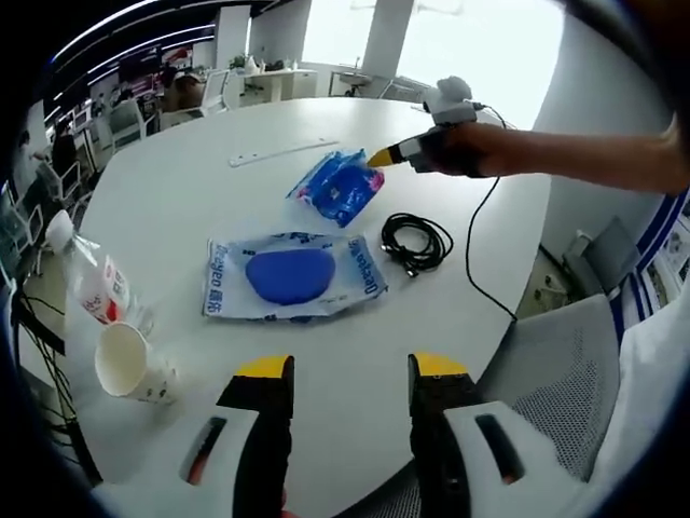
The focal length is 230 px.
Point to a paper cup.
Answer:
(130,364)

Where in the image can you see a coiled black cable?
[417,240]

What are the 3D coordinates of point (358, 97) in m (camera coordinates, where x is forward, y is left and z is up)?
(2.464, -0.082, 2.098)

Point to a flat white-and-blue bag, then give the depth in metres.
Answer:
(290, 277), 0.253 metres

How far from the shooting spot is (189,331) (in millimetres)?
193

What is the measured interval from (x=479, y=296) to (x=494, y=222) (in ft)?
0.788

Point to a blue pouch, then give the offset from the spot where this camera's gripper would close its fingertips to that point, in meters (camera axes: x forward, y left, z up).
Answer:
(341, 186), offset (0.190, 0.013, 0.152)

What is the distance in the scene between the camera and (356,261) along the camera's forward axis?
0.284 meters

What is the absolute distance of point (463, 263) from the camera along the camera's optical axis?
0.332 m

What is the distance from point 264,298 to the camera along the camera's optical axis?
0.234 metres

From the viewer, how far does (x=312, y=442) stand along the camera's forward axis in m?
0.152

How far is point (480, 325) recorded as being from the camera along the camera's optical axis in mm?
262

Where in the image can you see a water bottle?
(94, 282)

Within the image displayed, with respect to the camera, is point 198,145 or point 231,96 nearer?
point 198,145

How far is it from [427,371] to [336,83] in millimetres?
3439

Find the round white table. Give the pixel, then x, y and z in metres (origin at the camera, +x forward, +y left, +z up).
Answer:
(217, 201), at (0.335, 0.233, 0.096)

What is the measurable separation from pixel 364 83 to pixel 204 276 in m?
3.096

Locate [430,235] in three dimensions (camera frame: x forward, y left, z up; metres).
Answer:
(0.347, -0.125, 0.034)

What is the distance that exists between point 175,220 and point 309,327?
290 mm

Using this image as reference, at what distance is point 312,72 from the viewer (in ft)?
8.163

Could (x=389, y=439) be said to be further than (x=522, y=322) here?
No

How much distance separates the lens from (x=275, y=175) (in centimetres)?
40.8

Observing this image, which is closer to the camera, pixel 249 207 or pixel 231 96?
pixel 249 207
